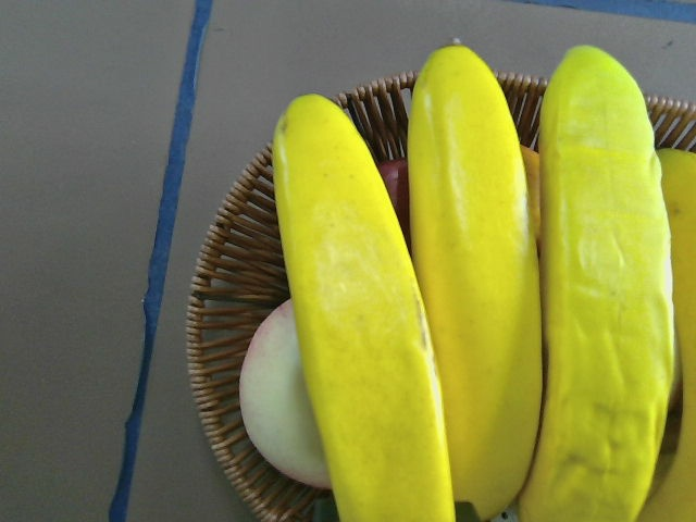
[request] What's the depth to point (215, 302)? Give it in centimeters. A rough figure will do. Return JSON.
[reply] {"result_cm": 24}
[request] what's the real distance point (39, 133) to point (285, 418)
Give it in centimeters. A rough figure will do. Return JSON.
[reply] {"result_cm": 22}
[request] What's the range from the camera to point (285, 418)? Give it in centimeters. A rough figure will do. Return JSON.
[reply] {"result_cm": 18}
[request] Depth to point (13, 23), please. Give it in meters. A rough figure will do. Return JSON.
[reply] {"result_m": 0.28}
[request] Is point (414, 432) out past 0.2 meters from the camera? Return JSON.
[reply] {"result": false}
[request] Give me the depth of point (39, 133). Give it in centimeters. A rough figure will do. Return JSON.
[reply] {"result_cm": 28}
